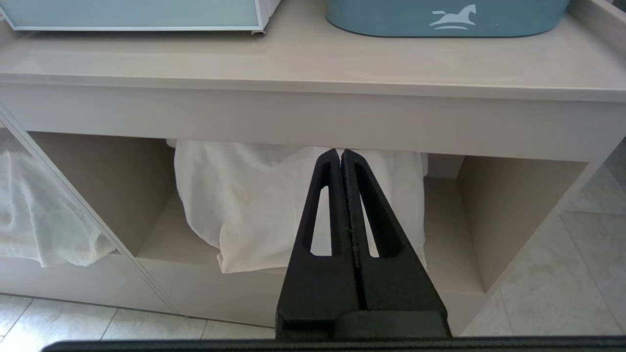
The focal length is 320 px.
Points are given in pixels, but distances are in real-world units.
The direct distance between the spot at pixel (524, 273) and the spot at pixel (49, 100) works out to 1402 mm.
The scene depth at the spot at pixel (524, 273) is 1128 mm.
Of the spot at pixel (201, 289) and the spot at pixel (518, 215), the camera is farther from the spot at pixel (201, 289).
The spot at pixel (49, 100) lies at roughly 445 mm from the camera.
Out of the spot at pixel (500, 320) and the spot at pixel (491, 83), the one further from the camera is the spot at pixel (500, 320).
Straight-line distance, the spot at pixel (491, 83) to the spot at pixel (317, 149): 298 mm.
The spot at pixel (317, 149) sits 571 mm from the camera.
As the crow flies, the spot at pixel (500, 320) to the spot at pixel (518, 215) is 646 mm.
